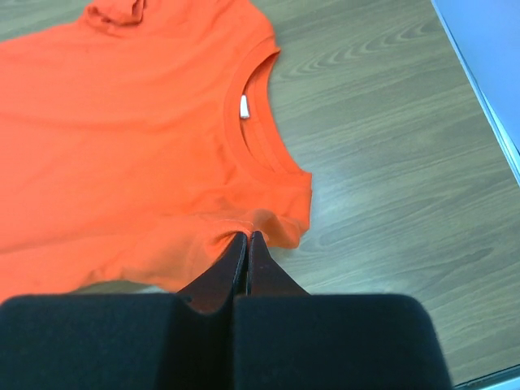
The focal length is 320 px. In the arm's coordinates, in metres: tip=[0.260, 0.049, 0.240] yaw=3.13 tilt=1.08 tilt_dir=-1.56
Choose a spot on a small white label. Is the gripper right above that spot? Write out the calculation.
Small white label: pixel (244, 110)
Where the gripper would land: (267, 253)
Offset right in the picture ~ -0.024 m
Offset up in the picture ~ 0.176 m
Picture right, in the arm's axes = (cos(yaw), sin(yaw)) = (cos(3.13), sin(3.13)) = (-1.000, 0.012)
Picture up, in the arm's axes = (-sin(yaw), cos(yaw)) = (-0.012, -1.000)
Move = offset right * picture right + offset up * picture up = -0.024 * (-1.000, 0.012) + 0.176 * (-0.012, -1.000) = (0.022, -0.176) m
New position = tip + move = (0.260, 0.049) + (0.022, -0.176) = (0.282, -0.127) m
Length of the move = sqrt(0.022**2 + (-0.176)**2) = 0.177 m
Lined up (within 0.02 m)? 0.177 >= 0.02, so no
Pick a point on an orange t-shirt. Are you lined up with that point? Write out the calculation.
Orange t-shirt: pixel (134, 168)
Where the gripper would land: (267, 253)
Offset right in the picture ~ -0.162 m
Offset up in the picture ~ 0.105 m
Picture right, in the arm's axes = (cos(yaw), sin(yaw)) = (cos(3.13), sin(3.13)) = (-1.000, 0.012)
Picture up, in the arm's axes = (-sin(yaw), cos(yaw)) = (-0.012, -1.000)
Move = offset right * picture right + offset up * picture up = -0.162 * (-1.000, 0.012) + 0.105 * (-0.012, -1.000) = (0.161, -0.107) m
New position = tip + move = (0.260, 0.049) + (0.161, -0.107) = (0.421, -0.058) m
Length of the move = sqrt(0.161**2 + (-0.107)**2) = 0.193 m
Lined up (within 0.02 m)? 0.193 >= 0.02, so no
